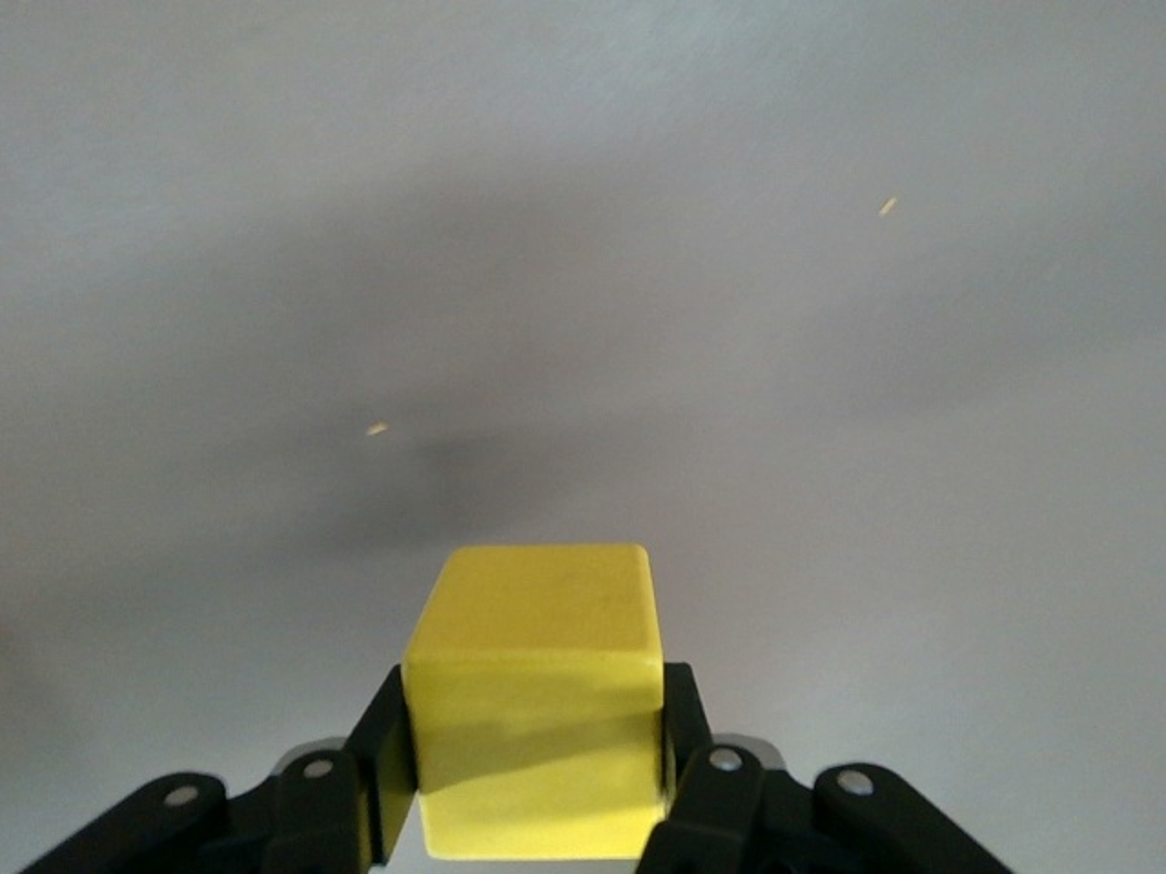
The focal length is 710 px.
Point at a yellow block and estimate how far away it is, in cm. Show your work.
Position in the image: (532, 656)
Edges: (407, 701), (662, 701)
Size in pixels = 662 − 407 = 255 px
Physical size ≈ 4.9 cm
Depth = focal length × physical size / size in pixels = 710 × 4.9 / 255 = 13.6 cm
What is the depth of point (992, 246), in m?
0.305
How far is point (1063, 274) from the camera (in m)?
0.310
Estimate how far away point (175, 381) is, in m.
0.329
